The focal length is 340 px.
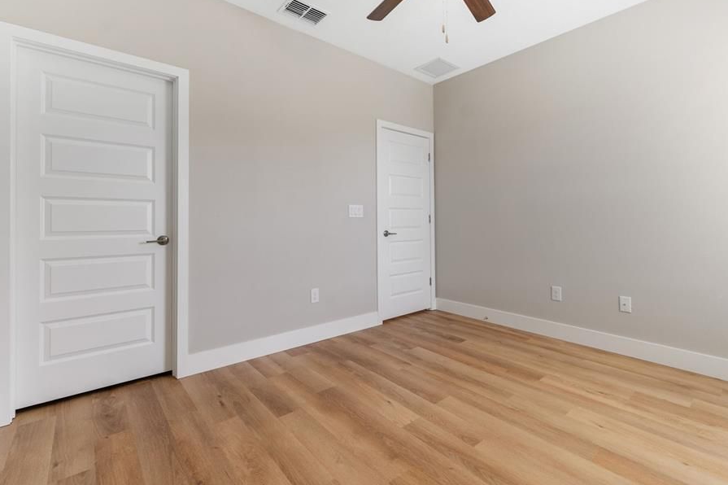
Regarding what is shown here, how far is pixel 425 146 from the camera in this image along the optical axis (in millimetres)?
4107

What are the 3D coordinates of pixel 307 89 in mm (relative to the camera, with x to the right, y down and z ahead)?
(-504, -1406, 3078)

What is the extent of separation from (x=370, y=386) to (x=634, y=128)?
9.42 feet

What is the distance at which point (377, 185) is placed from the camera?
361 cm

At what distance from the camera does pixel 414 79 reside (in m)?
3.96

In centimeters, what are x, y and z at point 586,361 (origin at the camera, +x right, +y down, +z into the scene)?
(175, 93, 258)

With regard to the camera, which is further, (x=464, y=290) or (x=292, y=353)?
(x=464, y=290)

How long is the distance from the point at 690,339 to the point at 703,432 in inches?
40.2

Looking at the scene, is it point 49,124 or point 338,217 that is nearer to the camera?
point 49,124

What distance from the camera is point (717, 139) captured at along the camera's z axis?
2.20 m

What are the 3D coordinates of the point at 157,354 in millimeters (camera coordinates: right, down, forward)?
(-1445, 782, 2512)

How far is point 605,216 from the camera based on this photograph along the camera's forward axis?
277cm

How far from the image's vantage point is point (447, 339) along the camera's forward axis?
315cm

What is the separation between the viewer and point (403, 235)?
3904 millimetres

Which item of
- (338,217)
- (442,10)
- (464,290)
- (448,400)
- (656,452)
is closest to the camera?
(656,452)

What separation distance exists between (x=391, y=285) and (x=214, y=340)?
1.87m

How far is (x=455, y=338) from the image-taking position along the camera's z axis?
125 inches

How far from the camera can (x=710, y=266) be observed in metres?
2.28

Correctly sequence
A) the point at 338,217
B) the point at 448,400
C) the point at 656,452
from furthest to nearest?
the point at 338,217
the point at 448,400
the point at 656,452

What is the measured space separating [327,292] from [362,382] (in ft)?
3.62

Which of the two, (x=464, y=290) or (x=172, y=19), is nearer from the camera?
(x=172, y=19)

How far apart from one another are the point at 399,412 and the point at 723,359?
2.33m

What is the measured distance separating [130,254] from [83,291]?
0.33 m
